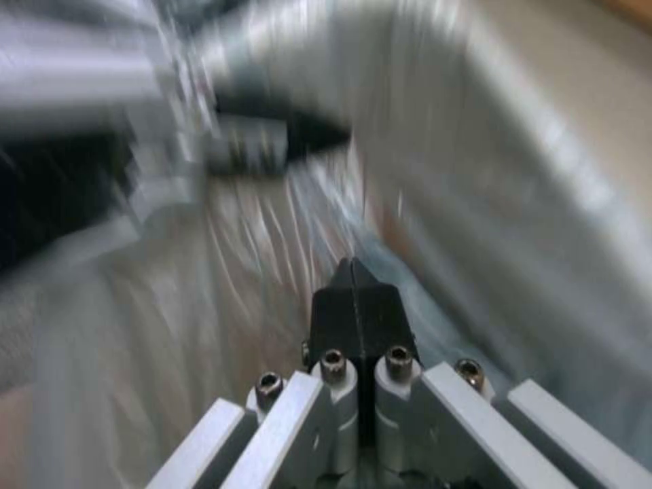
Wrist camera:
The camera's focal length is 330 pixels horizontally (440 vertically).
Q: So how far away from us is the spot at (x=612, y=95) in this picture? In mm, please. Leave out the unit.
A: 215
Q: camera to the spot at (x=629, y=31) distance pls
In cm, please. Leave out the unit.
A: 19.9
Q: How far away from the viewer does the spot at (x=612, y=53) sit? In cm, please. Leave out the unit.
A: 20.7
